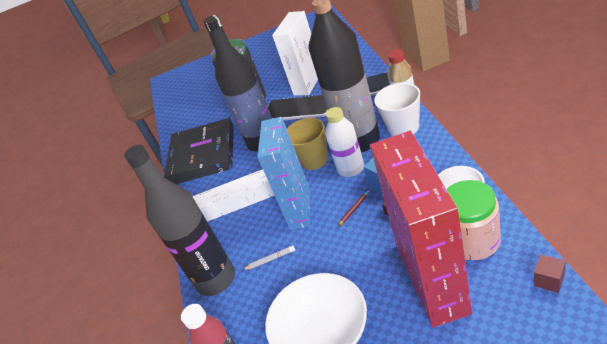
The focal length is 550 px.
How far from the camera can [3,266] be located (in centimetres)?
223.7

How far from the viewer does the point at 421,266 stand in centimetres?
68.9

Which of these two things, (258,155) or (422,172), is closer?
(422,172)

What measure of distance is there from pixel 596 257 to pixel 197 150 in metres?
1.136

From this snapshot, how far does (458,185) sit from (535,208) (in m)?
1.015

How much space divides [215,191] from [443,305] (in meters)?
0.507

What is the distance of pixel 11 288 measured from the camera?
212.5 centimetres

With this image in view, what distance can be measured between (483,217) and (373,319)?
0.220m

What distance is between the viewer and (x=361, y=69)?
100.2cm

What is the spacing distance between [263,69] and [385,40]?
138.3 cm

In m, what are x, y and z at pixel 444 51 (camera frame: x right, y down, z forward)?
(0.610, -0.518, 2.369)

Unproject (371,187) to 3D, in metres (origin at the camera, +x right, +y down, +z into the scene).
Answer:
(0.125, 0.028, 1.012)

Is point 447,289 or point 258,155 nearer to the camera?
point 447,289

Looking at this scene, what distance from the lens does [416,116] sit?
1.067 metres

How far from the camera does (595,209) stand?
1648 millimetres

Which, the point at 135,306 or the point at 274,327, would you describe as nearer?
the point at 274,327

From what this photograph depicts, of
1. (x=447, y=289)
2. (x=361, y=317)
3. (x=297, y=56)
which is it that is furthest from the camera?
(x=297, y=56)

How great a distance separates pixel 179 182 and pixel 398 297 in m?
0.570

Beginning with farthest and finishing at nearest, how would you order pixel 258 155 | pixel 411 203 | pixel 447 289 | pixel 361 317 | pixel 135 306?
pixel 135 306, pixel 258 155, pixel 361 317, pixel 447 289, pixel 411 203

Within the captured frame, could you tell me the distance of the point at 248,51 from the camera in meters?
1.256

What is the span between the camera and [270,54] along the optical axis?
1495 mm

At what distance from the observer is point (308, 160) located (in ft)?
3.544

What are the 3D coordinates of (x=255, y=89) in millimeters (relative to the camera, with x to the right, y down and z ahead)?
(-97, -166, 1113)
